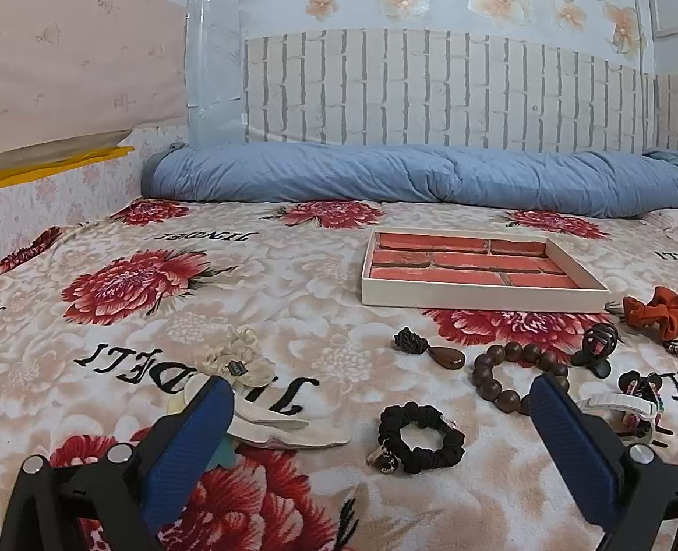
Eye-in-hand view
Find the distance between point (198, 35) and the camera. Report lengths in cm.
Depth: 119.2 cm.

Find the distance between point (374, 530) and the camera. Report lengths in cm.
Depth: 16.7 cm.

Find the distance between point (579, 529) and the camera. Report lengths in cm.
Depth: 13.9 cm.

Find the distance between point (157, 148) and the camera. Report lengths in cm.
Depth: 113.1 cm.

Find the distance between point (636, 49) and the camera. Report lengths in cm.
Depth: 93.5 cm.

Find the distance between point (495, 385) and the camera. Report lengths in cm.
Depth: 27.0 cm.

